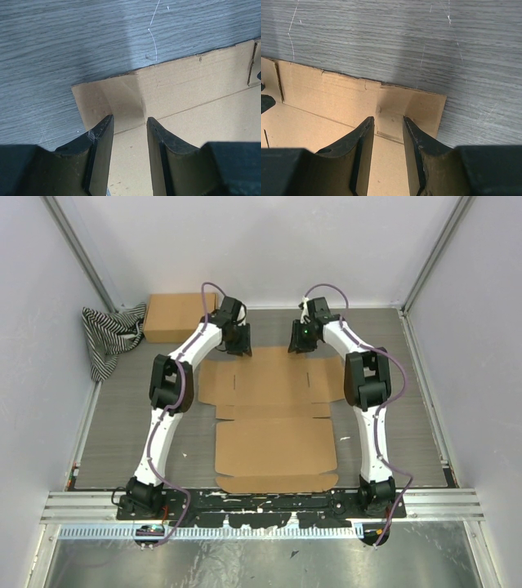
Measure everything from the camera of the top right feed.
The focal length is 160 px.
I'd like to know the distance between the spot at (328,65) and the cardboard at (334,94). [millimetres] 31
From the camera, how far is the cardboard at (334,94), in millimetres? 175
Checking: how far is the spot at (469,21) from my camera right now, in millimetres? 109
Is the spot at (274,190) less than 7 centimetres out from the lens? Yes
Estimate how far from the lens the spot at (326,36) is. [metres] 0.156
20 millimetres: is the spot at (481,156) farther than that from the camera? Yes
